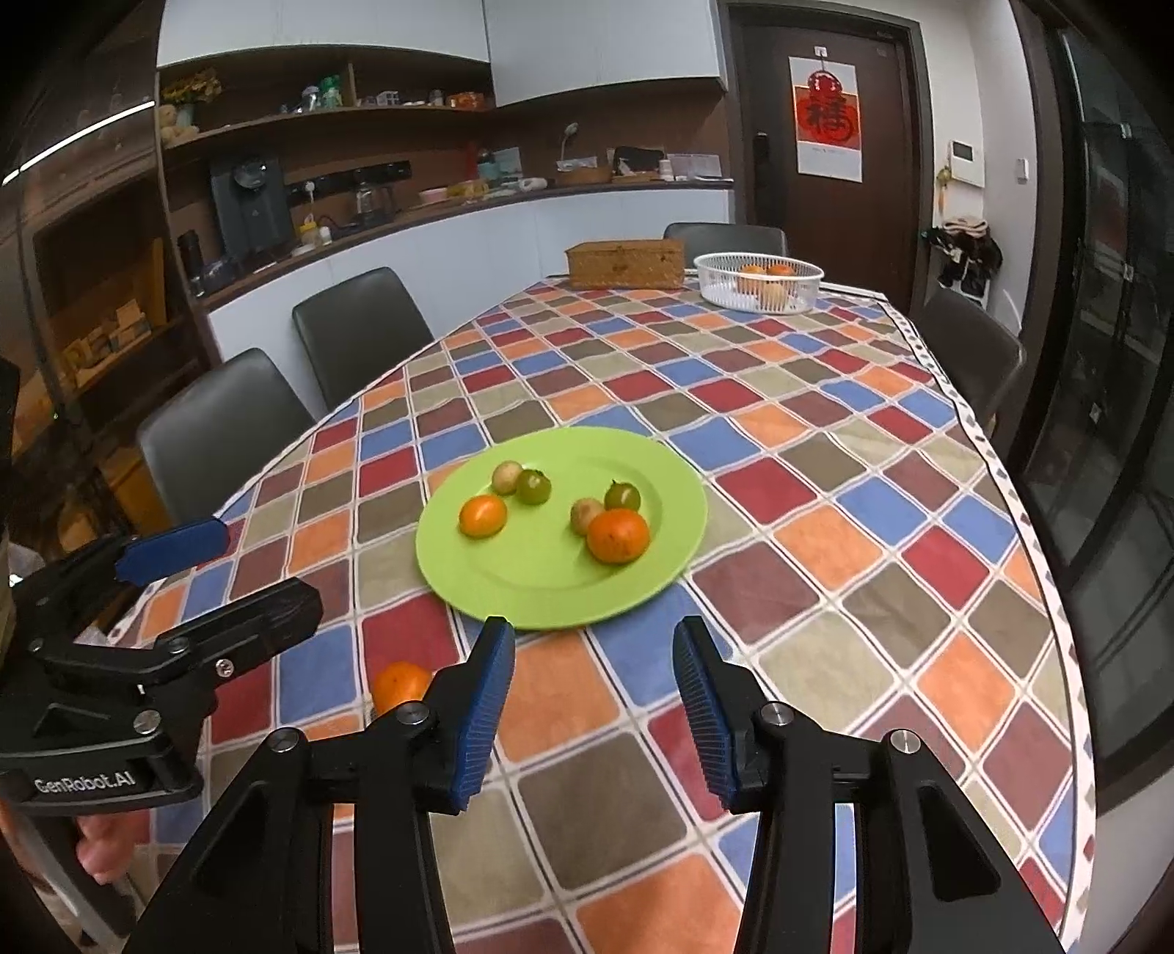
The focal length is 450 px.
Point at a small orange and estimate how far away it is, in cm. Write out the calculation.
Pixel: (617, 534)
Opposite edges: (586, 536), (649, 536)
Size in the image = 649 - 586 = 63 px
Actual size ~ 4.1 cm
Depth = focal length * actual size / size in the image = 450 * 4.1 / 63 = 29.3 cm
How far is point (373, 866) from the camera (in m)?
0.040
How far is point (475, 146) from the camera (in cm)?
177.8
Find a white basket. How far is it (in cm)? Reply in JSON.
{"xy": [719, 273], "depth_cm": 71.2}
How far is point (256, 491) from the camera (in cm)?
45.7
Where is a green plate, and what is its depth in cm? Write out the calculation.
Pixel: (536, 574)
Opposite edges: (418, 564), (703, 492)
Size in the image = sqrt((703 - 418)**2 + (564 - 492)**2) = 294 px
Actual size ~ 21.6 cm
Depth = focal length * actual size / size in the image = 450 * 21.6 / 294 = 33.1 cm
